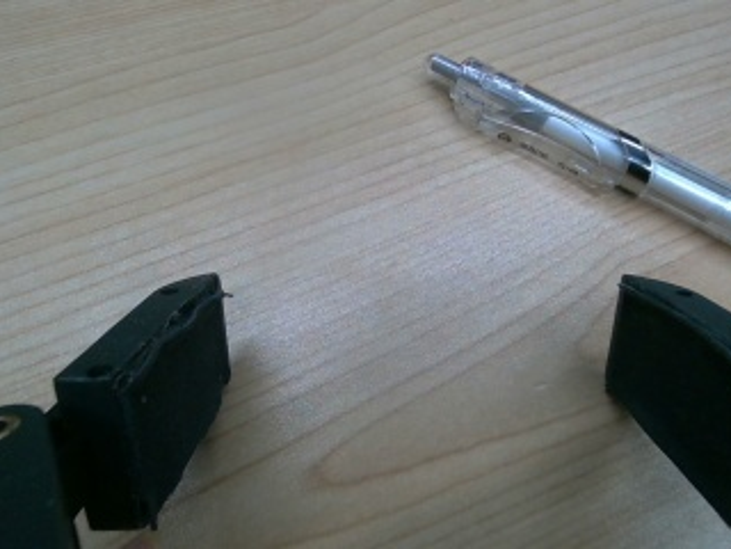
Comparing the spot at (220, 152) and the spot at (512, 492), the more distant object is the spot at (220, 152).
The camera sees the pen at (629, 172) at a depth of 118 millimeters.
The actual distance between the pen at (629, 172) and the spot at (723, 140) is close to 38 millimeters.
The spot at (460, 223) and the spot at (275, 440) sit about 64 millimeters from each other.
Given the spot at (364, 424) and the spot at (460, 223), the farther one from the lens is the spot at (460, 223).
